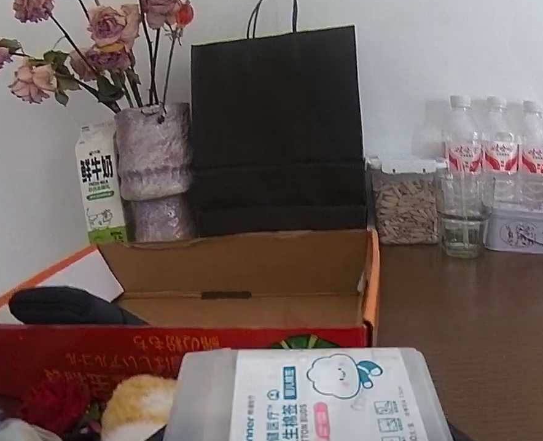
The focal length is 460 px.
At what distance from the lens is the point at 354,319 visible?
412mm

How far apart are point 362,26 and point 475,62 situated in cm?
19.2

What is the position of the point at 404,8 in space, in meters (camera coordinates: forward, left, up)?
(0.683, -0.207, 0.363)

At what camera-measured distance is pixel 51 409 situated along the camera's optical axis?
0.24 metres

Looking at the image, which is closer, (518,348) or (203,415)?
(203,415)

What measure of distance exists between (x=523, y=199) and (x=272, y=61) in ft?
1.43

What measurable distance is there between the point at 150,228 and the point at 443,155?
0.49 meters

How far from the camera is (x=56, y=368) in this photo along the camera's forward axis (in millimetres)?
296

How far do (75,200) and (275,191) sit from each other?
450mm

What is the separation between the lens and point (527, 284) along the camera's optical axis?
1.528 ft

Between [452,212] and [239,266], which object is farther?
[452,212]

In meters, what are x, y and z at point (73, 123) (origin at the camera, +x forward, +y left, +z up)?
(0.842, 0.392, 0.207)

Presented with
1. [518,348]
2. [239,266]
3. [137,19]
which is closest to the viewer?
[518,348]

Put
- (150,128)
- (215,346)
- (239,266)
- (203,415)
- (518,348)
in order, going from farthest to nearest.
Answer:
(150,128) → (239,266) → (518,348) → (215,346) → (203,415)

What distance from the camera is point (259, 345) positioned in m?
0.26

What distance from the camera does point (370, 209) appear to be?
0.67m

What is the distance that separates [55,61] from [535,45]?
78.1cm

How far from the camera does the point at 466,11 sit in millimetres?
661

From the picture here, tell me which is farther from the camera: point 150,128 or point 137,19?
point 150,128

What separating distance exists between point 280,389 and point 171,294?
42.9cm

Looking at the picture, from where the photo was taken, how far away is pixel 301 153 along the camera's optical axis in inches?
25.88

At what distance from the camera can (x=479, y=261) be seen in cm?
55.8

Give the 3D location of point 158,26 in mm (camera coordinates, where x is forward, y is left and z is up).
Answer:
(605, 163, 286)
